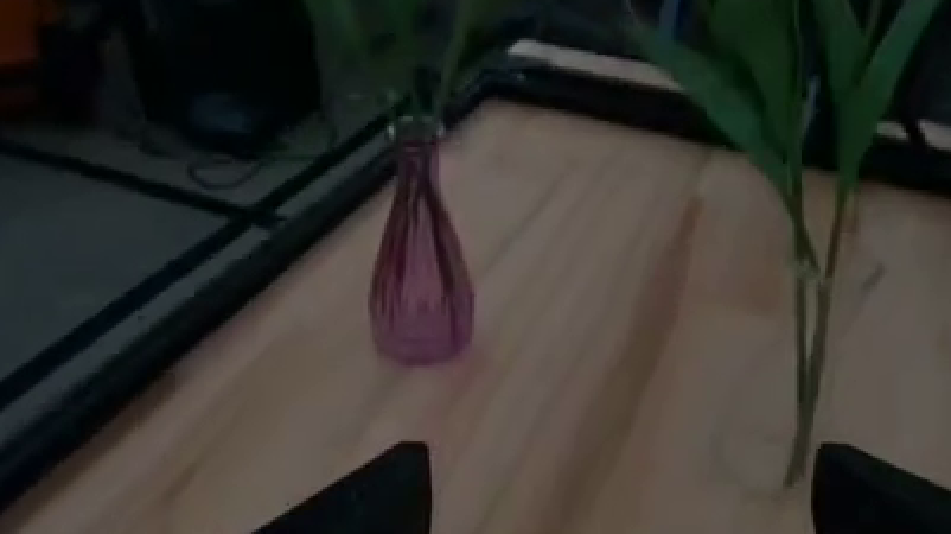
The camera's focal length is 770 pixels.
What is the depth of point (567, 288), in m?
0.57
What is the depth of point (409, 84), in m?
0.41
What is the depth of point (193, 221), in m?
2.17
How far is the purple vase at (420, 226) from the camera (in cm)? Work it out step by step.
Actual size ≈ 15.2 cm
Edges: (420, 126), (420, 364)
Apparent size = 364 − 126 = 238 px
Distance = focal length × actual size ÷ apparent size = 770 × 15.2 ÷ 238 = 49.2 cm
